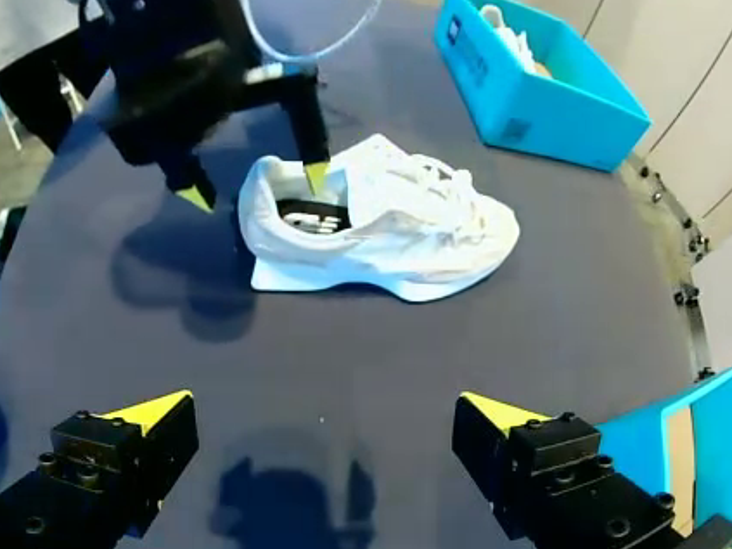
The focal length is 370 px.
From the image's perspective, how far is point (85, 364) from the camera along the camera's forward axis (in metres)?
0.267

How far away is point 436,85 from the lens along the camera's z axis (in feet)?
1.852

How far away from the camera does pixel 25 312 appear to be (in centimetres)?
26.8

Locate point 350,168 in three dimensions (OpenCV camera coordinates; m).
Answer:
(-0.013, -0.094, 0.317)

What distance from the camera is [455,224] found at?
313 mm

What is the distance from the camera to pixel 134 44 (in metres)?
0.126

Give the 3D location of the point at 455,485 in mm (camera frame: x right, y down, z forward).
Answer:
(87, 192, 288)

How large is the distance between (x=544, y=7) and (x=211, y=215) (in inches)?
82.78

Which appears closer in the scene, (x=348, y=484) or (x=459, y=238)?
(x=348, y=484)

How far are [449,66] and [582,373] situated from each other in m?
0.563

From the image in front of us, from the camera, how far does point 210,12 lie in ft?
0.414

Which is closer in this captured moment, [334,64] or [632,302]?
[632,302]

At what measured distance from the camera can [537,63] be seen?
27.18 inches

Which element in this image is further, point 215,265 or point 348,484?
point 215,265

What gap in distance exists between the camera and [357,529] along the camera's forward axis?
0.256 m

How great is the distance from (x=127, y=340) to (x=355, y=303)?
0.227m

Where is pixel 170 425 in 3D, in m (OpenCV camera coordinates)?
(-0.057, 0.046, 0.091)

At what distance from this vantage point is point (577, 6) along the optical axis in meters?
1.402

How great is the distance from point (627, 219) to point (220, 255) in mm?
633

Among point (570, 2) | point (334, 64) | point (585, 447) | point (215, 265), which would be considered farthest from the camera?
point (570, 2)

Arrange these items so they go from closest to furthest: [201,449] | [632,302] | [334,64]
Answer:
[201,449] → [632,302] → [334,64]

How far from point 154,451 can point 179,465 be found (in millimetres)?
23

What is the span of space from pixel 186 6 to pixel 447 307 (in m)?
0.338
